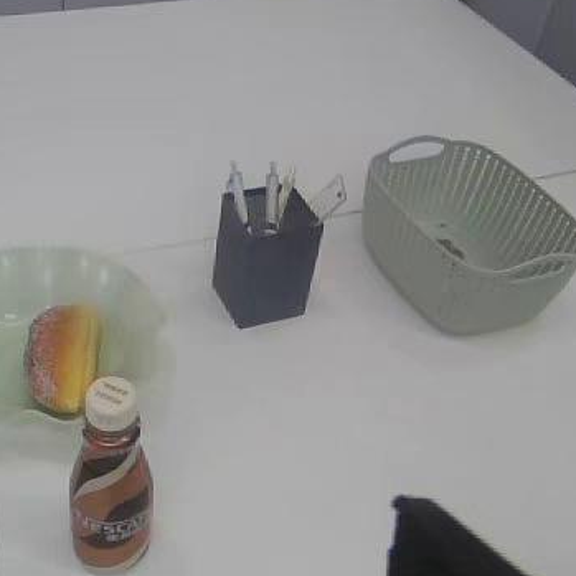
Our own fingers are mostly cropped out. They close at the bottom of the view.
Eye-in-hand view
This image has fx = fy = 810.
To bring the tool in line with the white cap, nudge it left.
The remaining forward travel before the fingers are even with the white cap is thirty-four centimetres.
